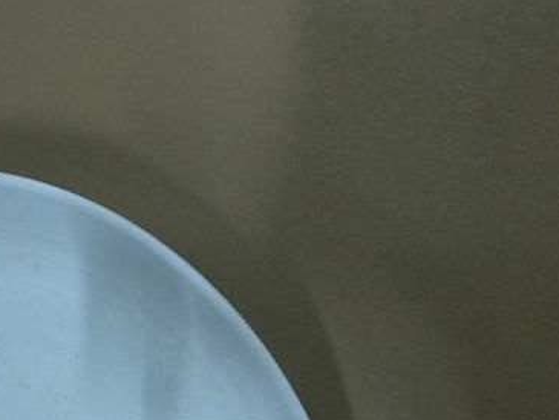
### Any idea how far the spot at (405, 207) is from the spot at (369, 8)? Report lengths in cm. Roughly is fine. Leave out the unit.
6

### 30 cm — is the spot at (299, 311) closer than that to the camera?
Yes.

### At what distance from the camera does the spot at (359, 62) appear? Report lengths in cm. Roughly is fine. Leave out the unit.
20

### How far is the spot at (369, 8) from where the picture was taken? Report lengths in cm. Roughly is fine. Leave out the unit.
20

